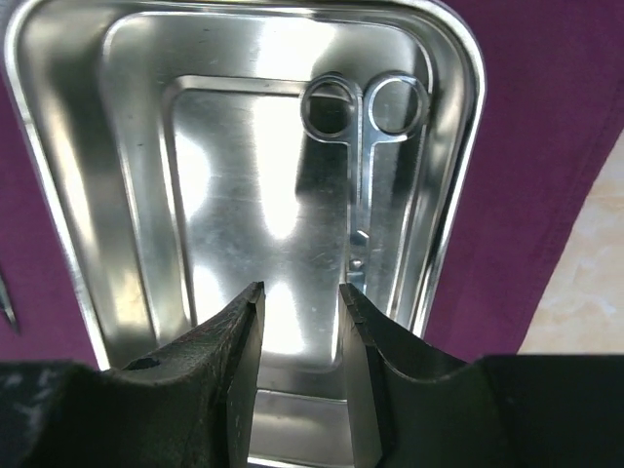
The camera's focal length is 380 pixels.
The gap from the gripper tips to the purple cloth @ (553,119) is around 124 mm.
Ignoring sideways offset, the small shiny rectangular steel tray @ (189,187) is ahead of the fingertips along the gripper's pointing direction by 62 mm.
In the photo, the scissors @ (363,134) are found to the right of the gripper.
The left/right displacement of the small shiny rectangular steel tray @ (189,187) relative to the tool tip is 58 mm left.
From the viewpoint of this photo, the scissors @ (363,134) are 169 mm away.
